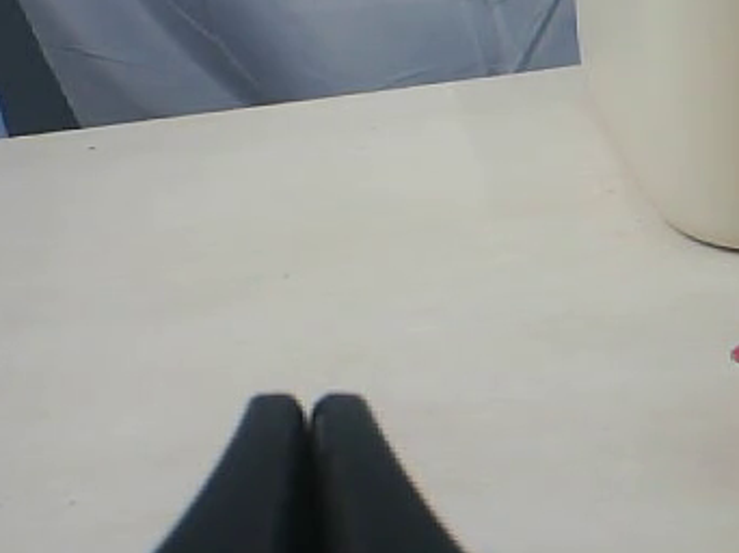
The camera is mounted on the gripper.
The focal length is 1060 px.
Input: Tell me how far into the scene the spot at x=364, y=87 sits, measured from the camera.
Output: Approx. 88.0 cm.
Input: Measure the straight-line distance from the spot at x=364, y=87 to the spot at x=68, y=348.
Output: Approx. 46.1 cm.
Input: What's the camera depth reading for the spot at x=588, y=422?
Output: Approx. 40.6 cm.
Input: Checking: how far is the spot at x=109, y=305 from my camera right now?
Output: Approx. 50.8 cm.
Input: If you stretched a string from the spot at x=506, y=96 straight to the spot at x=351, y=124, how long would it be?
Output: Approx. 9.8 cm.
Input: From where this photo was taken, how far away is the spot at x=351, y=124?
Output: Approx. 65.1 cm.
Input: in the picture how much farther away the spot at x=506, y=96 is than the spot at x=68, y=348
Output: Approx. 17.4 cm.
